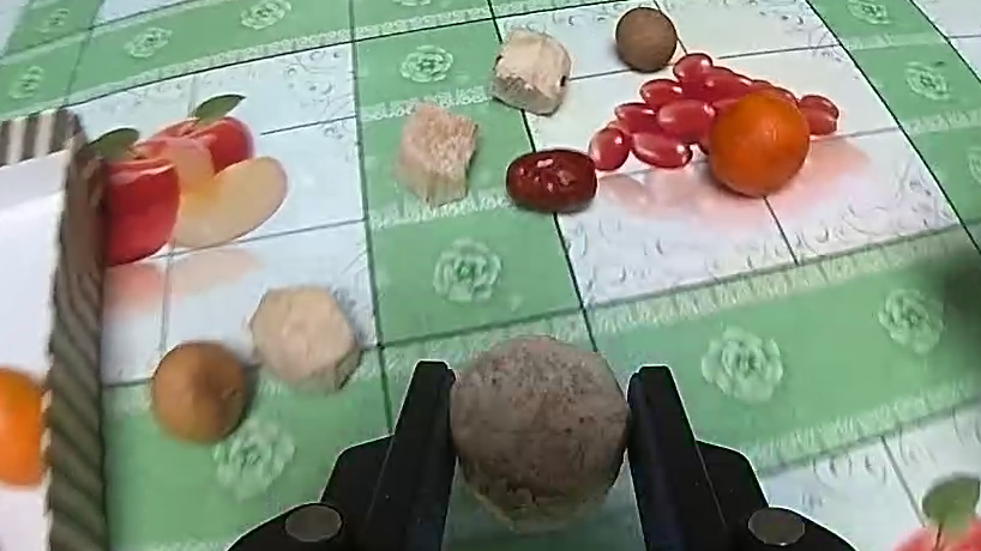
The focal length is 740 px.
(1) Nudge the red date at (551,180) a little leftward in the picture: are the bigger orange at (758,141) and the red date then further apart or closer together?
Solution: further apart
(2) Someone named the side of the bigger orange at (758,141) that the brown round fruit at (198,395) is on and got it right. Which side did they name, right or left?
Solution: left
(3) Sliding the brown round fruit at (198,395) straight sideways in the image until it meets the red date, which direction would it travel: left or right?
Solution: right
